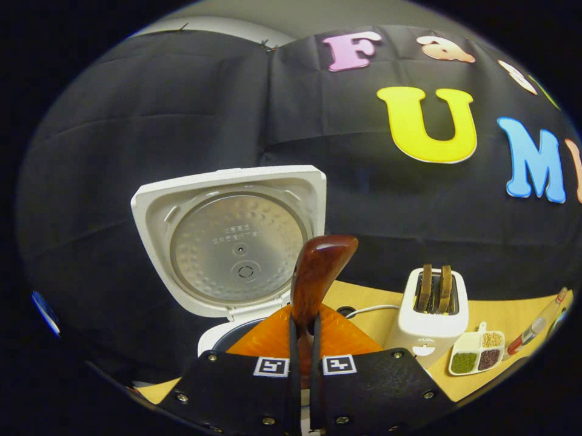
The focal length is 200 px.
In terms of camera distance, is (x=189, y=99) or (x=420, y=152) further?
(x=189, y=99)

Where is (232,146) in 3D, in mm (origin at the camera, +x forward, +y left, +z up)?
(930, 309, 420)

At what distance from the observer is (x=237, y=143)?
0.947 meters

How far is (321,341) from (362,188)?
2.198 feet

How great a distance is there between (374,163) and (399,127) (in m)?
0.175

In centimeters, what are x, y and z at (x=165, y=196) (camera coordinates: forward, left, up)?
(18.8, 14.3, 2.8)

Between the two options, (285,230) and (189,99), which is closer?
(285,230)

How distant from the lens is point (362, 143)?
2.066 feet

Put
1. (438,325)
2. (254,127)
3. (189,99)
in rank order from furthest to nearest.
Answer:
(254,127) → (189,99) → (438,325)

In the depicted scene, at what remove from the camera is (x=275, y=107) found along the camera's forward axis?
2.846 feet

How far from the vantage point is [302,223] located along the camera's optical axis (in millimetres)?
276

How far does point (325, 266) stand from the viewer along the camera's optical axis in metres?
0.091

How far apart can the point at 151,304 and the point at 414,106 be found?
4.322 ft

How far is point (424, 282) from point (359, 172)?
1.663 ft

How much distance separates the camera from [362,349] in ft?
0.234

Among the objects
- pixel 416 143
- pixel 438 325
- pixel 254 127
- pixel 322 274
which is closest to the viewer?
pixel 322 274

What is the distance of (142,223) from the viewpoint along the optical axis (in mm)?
182

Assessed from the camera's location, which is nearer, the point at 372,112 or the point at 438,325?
the point at 438,325

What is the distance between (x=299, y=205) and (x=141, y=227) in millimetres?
210

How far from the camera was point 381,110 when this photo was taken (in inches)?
21.55

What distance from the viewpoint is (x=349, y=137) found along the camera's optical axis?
659 mm

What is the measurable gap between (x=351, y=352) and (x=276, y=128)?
1009 mm

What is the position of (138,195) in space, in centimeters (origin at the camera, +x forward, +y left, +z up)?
(17.1, 17.5, 3.0)
